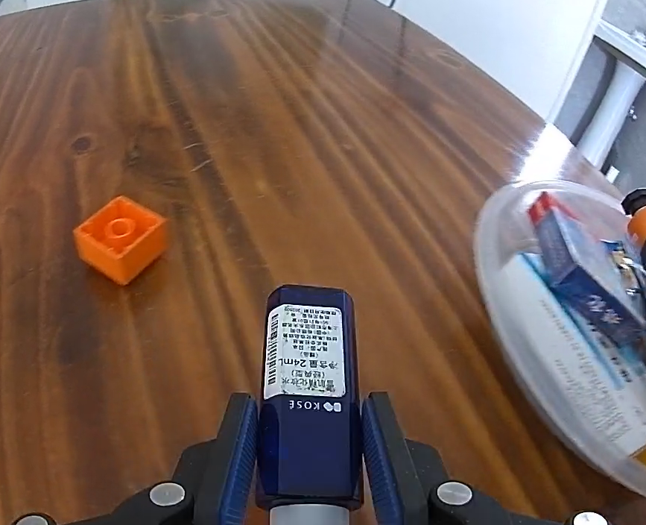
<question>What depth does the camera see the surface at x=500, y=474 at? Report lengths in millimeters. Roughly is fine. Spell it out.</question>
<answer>one hundred seventy-two millimetres</answer>
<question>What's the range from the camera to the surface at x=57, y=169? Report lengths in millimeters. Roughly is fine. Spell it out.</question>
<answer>two hundred fifty-three millimetres</answer>
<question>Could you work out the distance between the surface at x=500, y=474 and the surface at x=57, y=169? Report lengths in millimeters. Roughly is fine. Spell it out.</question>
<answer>three hundred millimetres</answer>
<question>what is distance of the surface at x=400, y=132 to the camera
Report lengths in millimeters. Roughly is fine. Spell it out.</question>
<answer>three hundred fifty-four millimetres</answer>
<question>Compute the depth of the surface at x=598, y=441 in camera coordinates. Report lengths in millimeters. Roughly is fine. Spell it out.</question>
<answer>one hundred fifty millimetres</answer>
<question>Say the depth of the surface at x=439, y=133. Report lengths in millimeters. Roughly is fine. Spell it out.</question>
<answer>three hundred sixty-nine millimetres</answer>
